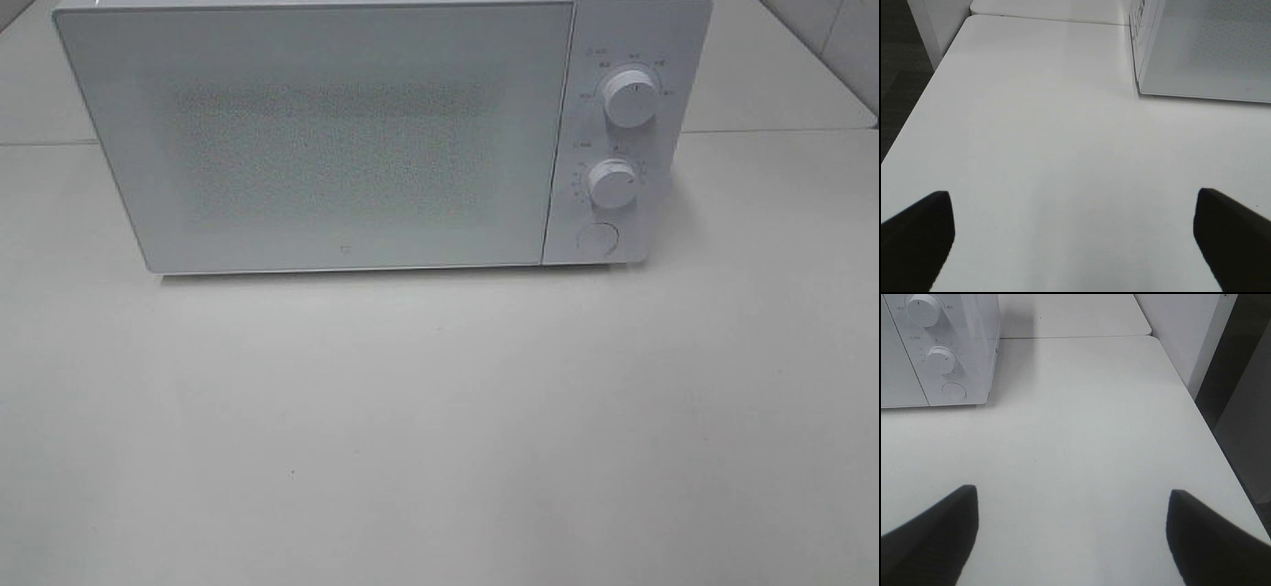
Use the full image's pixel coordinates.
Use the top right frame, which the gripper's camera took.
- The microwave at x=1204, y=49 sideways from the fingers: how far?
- Right: 19.3 cm
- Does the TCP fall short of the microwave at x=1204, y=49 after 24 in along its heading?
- No
